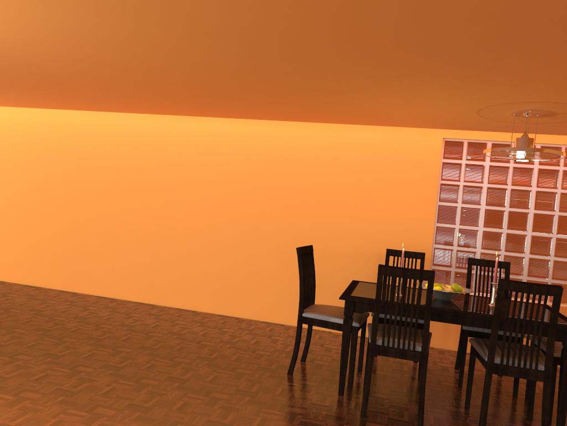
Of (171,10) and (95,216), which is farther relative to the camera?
(95,216)

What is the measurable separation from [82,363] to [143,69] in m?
1.76

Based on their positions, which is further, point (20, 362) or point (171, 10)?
point (20, 362)

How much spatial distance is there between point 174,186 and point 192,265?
76 centimetres

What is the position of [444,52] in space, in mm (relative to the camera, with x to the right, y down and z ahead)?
(633, -629, 1926)

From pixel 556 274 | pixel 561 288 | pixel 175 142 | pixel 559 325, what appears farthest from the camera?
pixel 175 142

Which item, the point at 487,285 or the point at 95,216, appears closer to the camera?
the point at 487,285

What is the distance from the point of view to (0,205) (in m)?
5.05

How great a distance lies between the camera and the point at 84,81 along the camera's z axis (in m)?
3.09

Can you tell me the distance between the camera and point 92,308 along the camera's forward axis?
4270 mm

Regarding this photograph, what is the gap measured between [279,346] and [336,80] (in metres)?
2.05

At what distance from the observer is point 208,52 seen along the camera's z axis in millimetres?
2229

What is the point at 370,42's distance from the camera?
190cm

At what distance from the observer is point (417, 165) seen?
406cm

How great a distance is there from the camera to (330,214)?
4239mm

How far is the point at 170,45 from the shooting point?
7.10 feet

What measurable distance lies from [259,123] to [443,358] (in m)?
2.47

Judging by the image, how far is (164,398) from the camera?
2.55 m

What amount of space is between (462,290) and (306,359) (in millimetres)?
1169

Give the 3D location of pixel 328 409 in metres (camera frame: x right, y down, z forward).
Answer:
(0.24, 1.04, 2.61)

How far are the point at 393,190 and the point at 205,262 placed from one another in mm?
1804

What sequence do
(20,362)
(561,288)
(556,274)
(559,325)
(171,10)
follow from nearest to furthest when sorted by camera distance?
(171,10) < (561,288) < (559,325) < (20,362) < (556,274)

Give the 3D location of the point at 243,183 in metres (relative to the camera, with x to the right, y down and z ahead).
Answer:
(-0.36, -0.26, 4.43)
